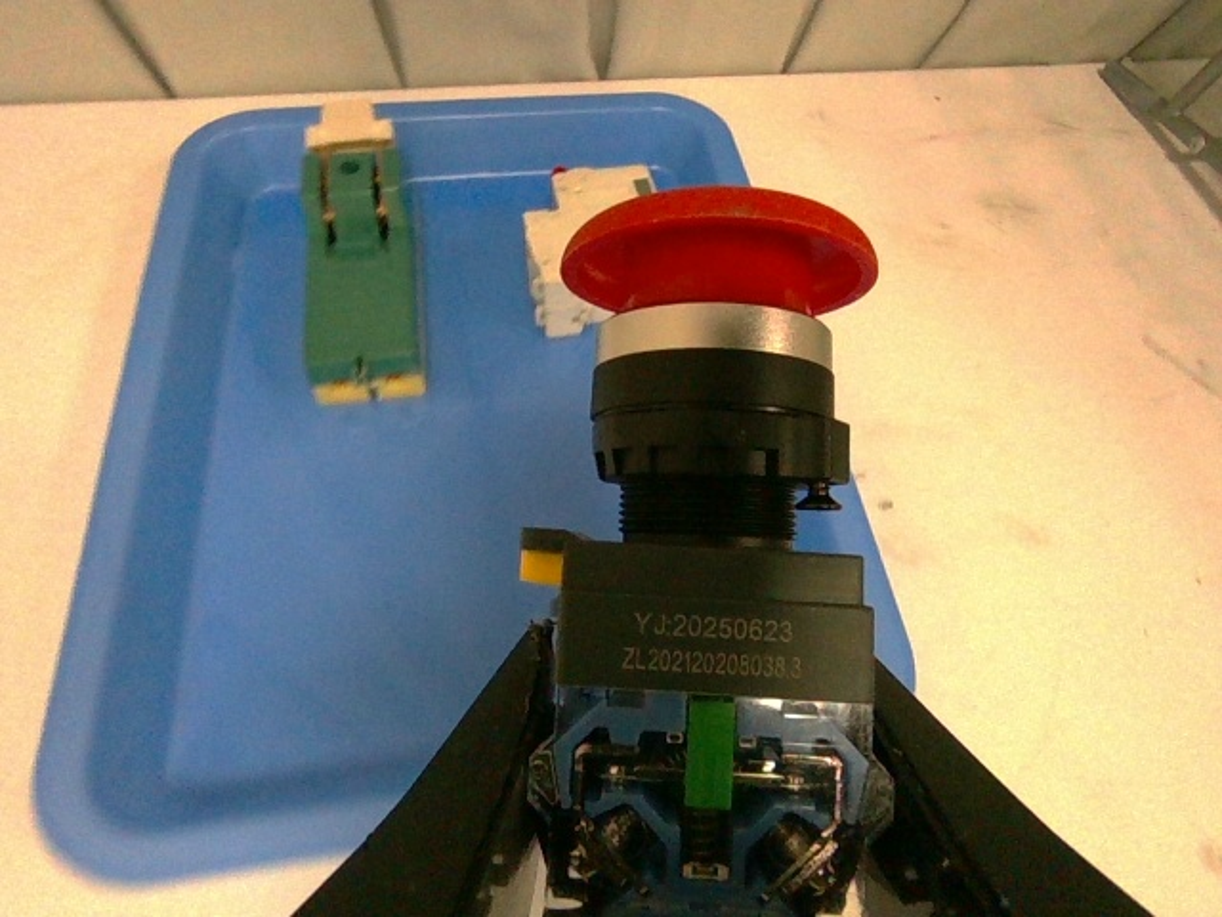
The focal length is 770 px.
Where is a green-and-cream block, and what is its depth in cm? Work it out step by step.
Position in the image: (365, 266)
Opposite edges: (307, 255), (412, 247)
Size in pixels = sqrt((412 - 307)^2 + (255 - 247)^2) = 105 px
Actual size ≈ 4.1 cm
Depth = focal length * actual size / size in pixels = 770 * 4.1 / 105 = 30.1 cm
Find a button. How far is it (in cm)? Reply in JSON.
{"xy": [718, 478], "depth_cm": 7.7}
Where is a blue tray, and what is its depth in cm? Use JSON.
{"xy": [115, 572], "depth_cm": 23.4}
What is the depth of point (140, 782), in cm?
22.1
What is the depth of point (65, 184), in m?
0.361
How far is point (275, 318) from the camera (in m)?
0.327
